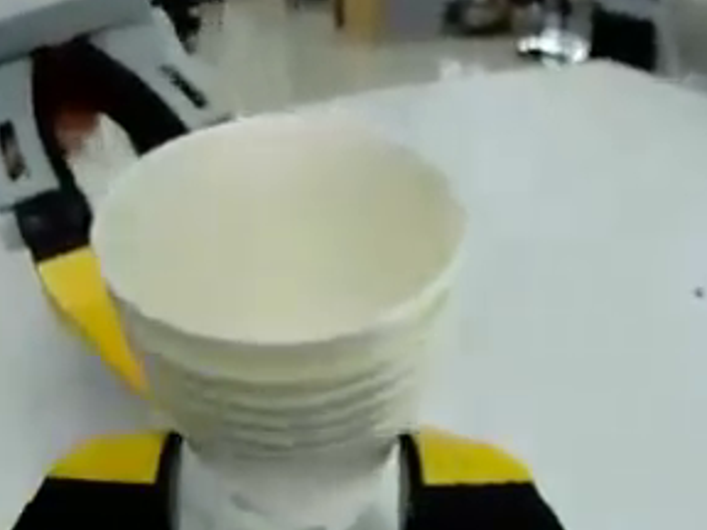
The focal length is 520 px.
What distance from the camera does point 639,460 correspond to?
8.09 inches

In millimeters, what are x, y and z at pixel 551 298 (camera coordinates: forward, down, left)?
(309, 23, -124)

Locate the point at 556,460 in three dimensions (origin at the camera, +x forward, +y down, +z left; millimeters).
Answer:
(212, 89, -93)

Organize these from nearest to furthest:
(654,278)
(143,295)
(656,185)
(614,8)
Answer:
(143,295) < (654,278) < (656,185) < (614,8)

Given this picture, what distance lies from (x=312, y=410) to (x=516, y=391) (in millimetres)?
192

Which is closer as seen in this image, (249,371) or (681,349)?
(249,371)

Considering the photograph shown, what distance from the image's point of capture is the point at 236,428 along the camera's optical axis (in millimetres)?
87

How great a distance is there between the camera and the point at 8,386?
0.24 m

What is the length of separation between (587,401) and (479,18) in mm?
5797

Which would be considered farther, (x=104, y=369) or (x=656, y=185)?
(x=656, y=185)

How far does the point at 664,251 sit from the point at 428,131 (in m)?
0.29

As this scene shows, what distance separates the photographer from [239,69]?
424.3 centimetres

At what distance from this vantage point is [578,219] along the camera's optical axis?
1.282 feet

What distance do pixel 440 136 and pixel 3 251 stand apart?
0.44 m

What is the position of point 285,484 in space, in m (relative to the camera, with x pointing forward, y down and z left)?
(0.105, 0.048, 0.013)

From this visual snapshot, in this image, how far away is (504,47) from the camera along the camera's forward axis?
487.6 cm

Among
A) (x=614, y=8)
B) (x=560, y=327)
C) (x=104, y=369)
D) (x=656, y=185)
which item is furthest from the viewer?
(x=614, y=8)

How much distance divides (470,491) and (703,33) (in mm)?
2133

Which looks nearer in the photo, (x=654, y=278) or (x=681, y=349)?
(x=681, y=349)

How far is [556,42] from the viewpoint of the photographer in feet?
15.04

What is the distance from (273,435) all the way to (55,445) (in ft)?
0.61

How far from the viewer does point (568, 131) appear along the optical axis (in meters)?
0.56

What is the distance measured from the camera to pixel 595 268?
1.095 ft
